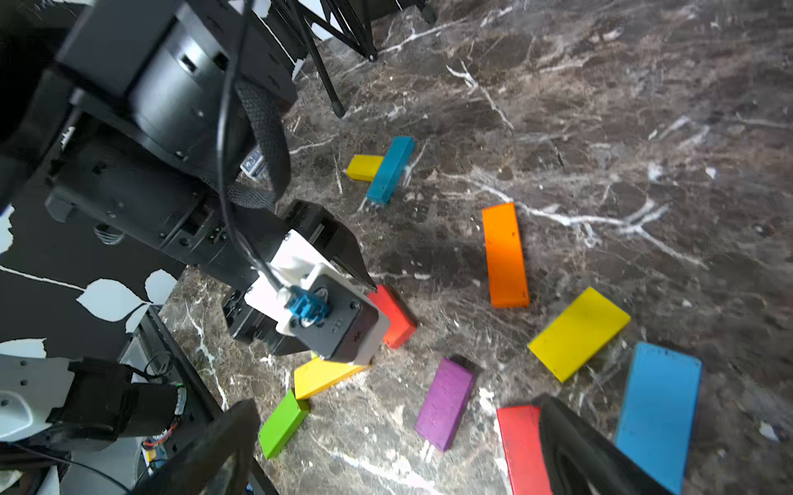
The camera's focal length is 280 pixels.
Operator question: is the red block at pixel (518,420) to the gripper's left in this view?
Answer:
no
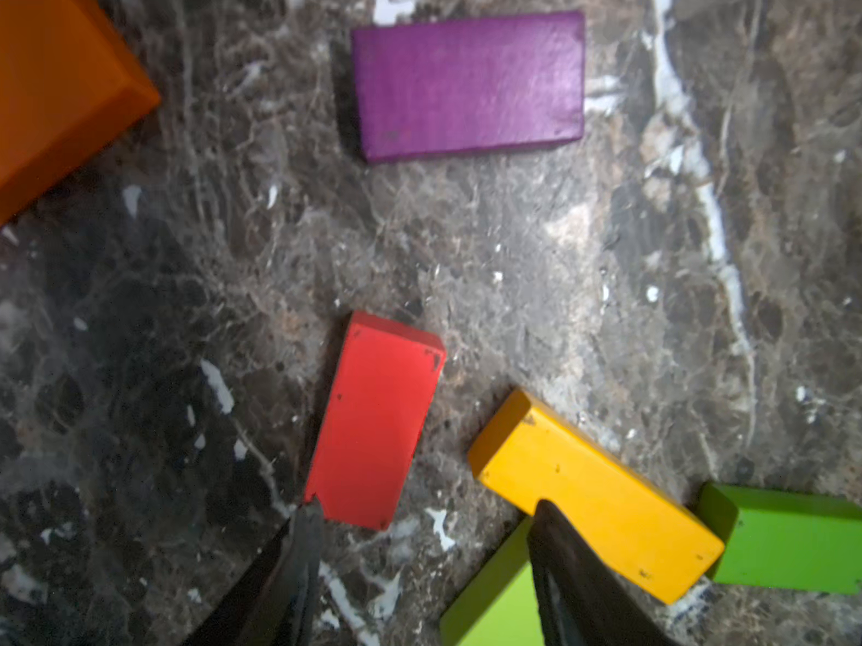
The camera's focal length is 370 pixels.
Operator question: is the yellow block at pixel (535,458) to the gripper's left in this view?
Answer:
no
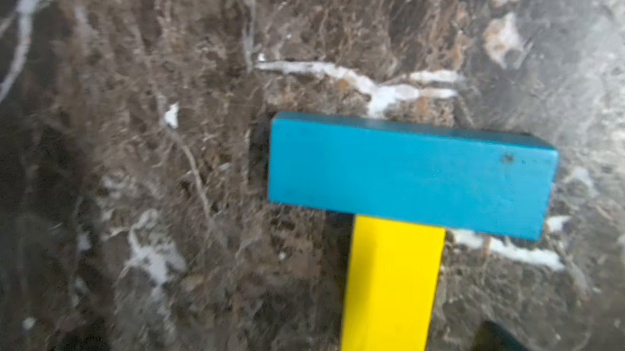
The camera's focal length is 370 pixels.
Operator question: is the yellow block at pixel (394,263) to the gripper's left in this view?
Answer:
no
